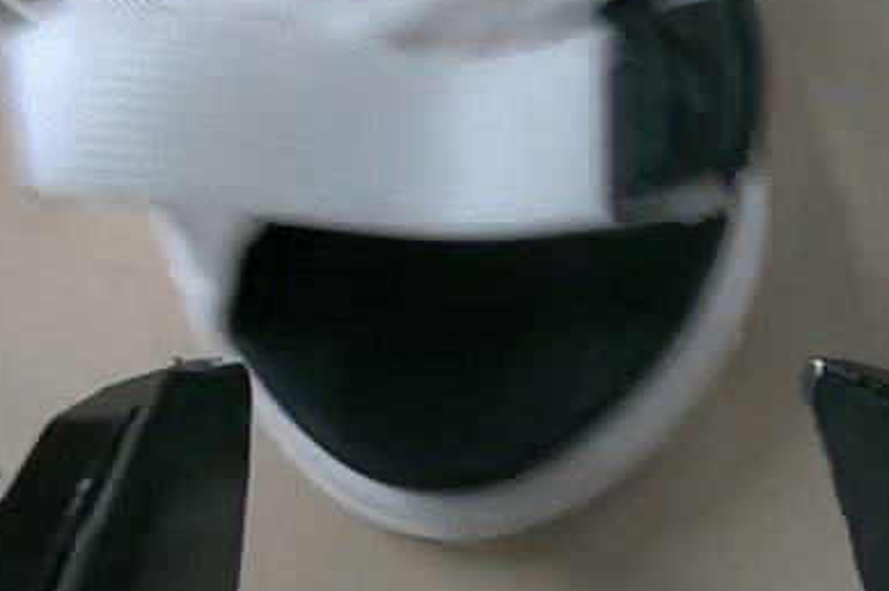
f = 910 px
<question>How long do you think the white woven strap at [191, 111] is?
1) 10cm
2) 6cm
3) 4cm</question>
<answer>2)</answer>
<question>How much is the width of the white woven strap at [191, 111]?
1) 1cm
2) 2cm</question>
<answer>2)</answer>
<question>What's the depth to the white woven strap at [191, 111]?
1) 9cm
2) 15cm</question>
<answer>1)</answer>
